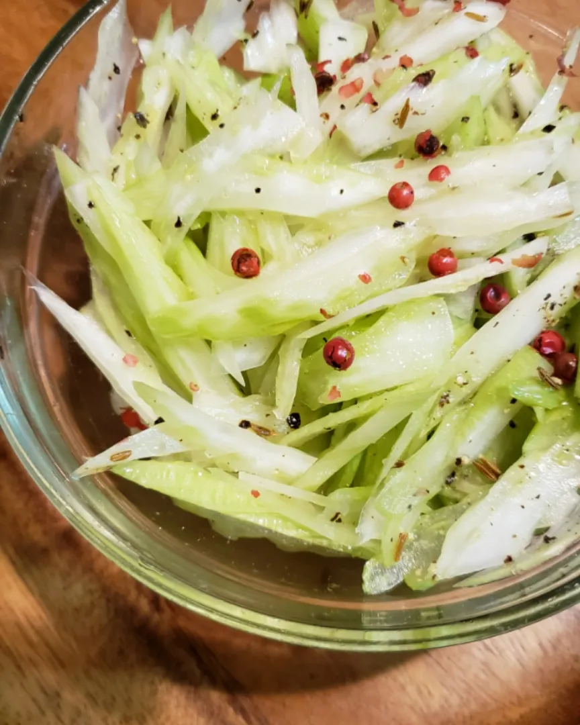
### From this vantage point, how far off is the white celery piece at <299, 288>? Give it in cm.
About 17.1 cm

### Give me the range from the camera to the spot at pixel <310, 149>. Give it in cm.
About 18.0 cm

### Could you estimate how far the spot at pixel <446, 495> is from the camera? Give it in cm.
About 17.8 cm

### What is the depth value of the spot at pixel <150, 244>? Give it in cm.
About 17.5 cm

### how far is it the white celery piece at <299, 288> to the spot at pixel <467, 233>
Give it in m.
About 0.031 m

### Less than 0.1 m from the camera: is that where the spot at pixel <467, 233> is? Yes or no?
No

